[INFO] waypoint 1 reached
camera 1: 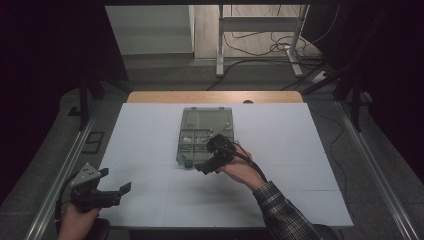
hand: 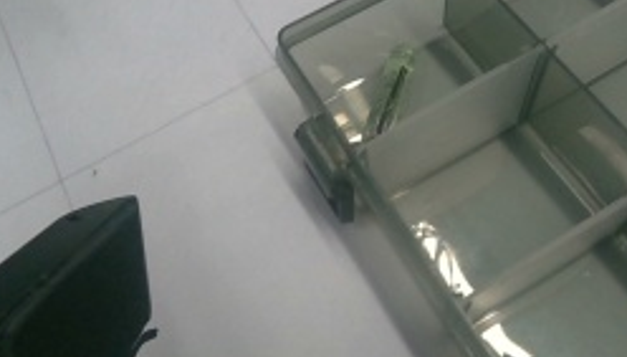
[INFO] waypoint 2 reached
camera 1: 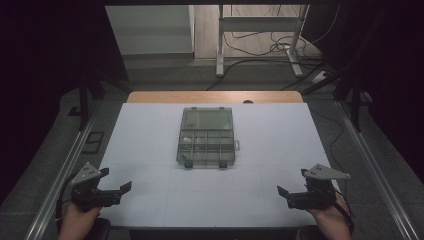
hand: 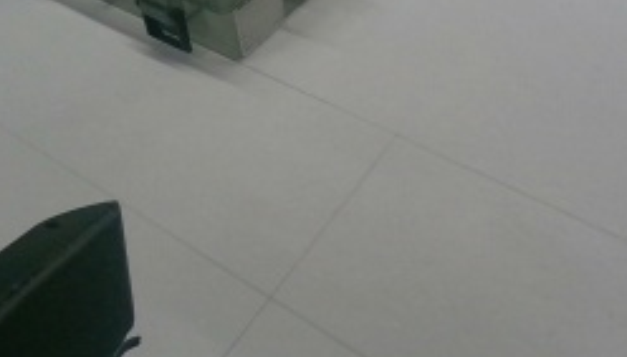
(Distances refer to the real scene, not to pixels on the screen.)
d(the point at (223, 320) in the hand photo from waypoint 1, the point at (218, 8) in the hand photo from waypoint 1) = 13 cm
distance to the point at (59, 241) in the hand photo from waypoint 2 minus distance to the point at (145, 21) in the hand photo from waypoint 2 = -21 cm
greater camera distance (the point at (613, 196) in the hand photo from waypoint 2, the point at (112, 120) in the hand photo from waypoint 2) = the point at (112, 120) in the hand photo from waypoint 2
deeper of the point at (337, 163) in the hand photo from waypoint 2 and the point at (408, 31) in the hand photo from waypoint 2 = the point at (408, 31) in the hand photo from waypoint 2
